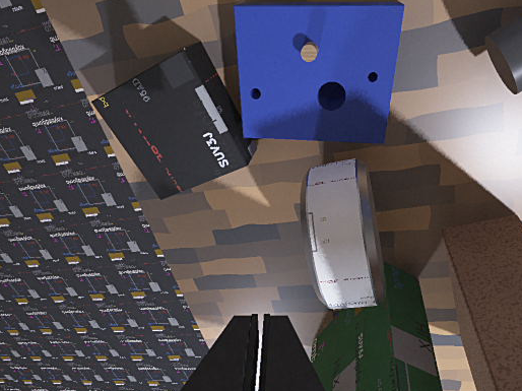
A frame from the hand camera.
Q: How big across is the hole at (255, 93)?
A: approximately 6 millimeters
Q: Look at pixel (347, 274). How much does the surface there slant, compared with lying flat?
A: approximately 7°
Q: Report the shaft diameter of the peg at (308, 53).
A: approximately 8 millimeters
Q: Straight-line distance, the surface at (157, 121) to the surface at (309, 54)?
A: approximately 94 millimeters
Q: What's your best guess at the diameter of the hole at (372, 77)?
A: approximately 5 millimeters
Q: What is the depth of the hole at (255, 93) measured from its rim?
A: approximately 9 millimeters
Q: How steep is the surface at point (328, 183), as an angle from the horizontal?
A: approximately 74°
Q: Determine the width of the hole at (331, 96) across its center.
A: approximately 15 millimeters
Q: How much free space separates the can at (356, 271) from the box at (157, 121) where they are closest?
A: approximately 35 millimeters
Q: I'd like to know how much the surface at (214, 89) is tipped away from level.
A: approximately 90°
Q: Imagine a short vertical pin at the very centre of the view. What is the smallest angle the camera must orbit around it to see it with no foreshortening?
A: approximately 58°
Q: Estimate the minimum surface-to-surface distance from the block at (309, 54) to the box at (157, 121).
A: approximately 4 millimeters
